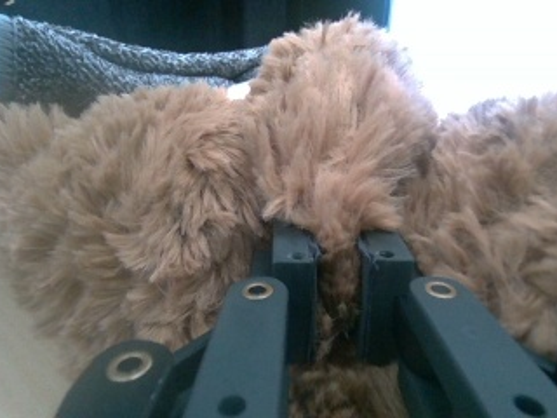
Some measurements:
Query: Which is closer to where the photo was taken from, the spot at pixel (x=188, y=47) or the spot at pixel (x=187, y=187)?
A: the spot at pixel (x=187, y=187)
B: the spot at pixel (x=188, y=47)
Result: A
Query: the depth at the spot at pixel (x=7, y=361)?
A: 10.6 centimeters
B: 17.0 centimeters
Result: B
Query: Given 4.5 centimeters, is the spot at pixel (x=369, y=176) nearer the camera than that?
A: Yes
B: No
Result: B
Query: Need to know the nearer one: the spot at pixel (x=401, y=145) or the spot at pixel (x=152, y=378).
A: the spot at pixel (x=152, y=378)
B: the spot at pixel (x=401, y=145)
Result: A
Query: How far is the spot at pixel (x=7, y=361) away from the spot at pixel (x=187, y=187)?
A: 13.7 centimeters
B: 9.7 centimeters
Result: A
